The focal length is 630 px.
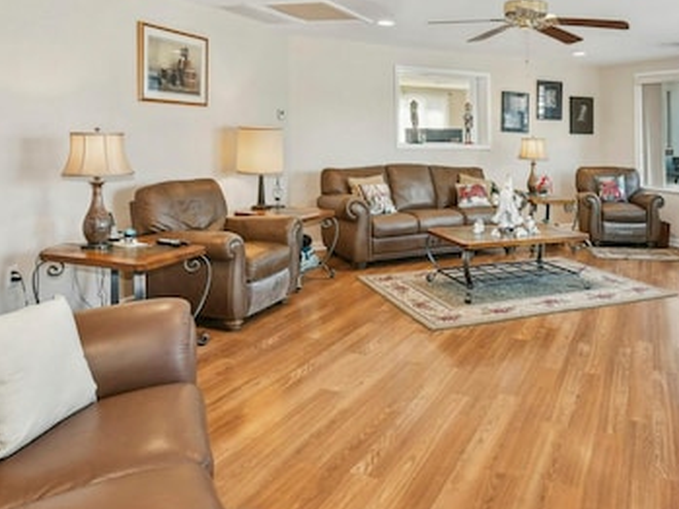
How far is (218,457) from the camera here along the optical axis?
2482mm

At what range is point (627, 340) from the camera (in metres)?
3.62

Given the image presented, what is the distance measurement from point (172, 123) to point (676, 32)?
174 inches

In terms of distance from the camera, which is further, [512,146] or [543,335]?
[512,146]

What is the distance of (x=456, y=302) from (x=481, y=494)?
2547mm

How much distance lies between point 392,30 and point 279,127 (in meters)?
1.43

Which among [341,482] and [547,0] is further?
[547,0]

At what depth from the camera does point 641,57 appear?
6801 mm

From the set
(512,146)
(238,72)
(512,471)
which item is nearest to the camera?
(512,471)

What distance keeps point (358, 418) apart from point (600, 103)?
657 cm

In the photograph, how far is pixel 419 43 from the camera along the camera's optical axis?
21.3 ft

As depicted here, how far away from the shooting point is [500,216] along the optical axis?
4969 mm

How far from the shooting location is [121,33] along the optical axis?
4.46 meters

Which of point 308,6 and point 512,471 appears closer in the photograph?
point 512,471

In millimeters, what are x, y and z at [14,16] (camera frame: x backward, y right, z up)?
(-3775, -1805, 1354)

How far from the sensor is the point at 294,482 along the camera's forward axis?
7.45 feet

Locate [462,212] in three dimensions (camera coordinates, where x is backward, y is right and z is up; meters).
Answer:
(-6.38, 1.29, 0.44)

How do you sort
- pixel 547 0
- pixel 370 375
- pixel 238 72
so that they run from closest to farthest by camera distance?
pixel 370 375 < pixel 547 0 < pixel 238 72

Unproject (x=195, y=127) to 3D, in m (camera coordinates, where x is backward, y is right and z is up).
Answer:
(-5.19, -1.12, 1.03)

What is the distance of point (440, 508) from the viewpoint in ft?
6.72

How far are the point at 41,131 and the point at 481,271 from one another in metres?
3.53

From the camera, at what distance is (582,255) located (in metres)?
6.38

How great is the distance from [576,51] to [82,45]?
495 centimetres
